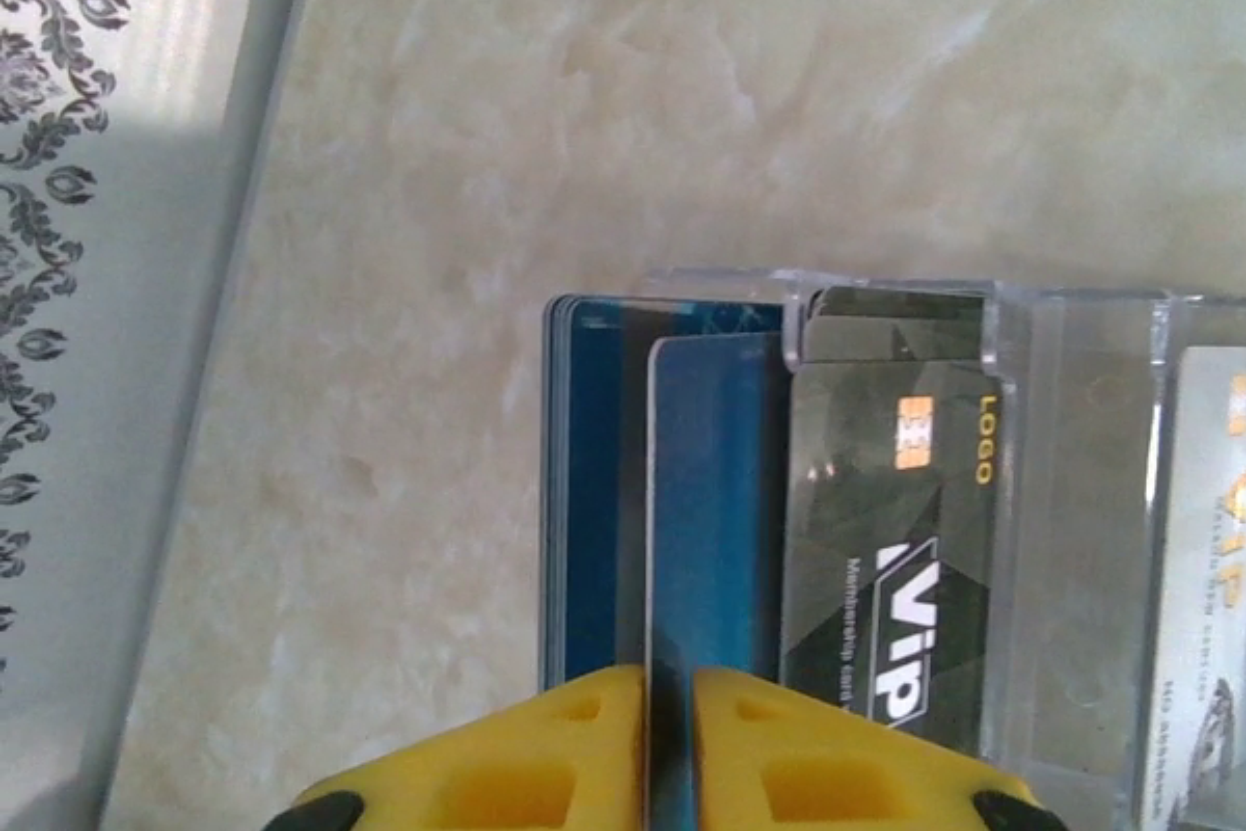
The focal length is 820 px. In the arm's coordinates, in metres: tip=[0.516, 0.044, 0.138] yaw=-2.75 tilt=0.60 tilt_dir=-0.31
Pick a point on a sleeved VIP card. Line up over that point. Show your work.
Sleeved VIP card: pixel (894, 441)
Spot straight below the gripper: (717, 666)
Offset right in the image ≈ 0.016 m
Offset up in the image ≈ 0.026 m
Image right, in the arm's axes = (cos(yaw), sin(yaw)) = (cos(-2.75), sin(-2.75)) = (-0.924, -0.382)
Image up, in the arm's axes = (-sin(yaw), cos(yaw)) = (0.382, -0.924)
Move = offset right * image right + offset up * image up = 0.016 * (-0.924, -0.382) + 0.026 * (0.382, -0.924) = (-0.005, -0.030) m
Target = tip + move = (0.516, 0.044) + (-0.005, -0.030) = (0.511, 0.014) m
Length of the move = sqrt((-0.005)^2 + (-0.030)^2) = 0.030 m
Lined up before the move (within 0.02 m)? 0.030 >= 0.02, so no
